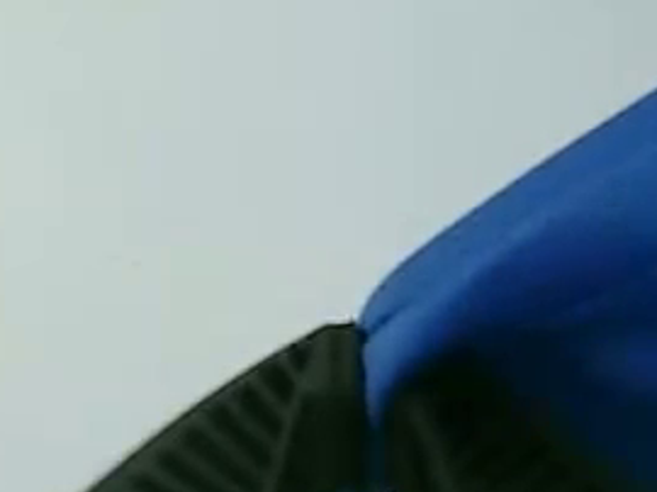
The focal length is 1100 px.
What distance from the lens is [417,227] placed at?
1.327ft

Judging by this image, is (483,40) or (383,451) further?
(483,40)

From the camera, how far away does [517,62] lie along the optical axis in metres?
0.366

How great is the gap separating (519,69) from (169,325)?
170mm

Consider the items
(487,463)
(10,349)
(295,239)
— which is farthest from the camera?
(10,349)

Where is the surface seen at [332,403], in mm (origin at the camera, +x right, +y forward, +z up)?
(0, 123, -17)

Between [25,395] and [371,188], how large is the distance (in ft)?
0.568

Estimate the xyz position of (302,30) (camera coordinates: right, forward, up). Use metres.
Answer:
(-0.009, 0.365, 0.072)

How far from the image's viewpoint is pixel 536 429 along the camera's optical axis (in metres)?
0.114

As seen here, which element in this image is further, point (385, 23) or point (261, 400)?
point (385, 23)

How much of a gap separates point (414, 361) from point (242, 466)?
3.0cm

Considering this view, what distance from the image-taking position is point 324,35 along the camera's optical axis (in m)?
0.365

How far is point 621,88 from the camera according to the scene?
14.51 inches

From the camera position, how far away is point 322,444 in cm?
12.3

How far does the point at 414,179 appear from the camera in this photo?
0.394 m

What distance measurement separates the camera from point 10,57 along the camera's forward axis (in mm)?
385

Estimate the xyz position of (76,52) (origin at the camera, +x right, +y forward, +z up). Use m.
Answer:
(-0.085, 0.380, 0.066)

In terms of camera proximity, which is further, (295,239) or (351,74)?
(295,239)

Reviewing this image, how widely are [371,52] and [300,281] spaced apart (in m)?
0.098

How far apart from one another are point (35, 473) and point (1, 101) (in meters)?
0.174

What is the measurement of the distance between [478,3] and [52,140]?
0.523 ft

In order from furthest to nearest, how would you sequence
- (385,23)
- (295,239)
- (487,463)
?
(295,239), (385,23), (487,463)

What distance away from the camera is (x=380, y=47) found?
0.366 m
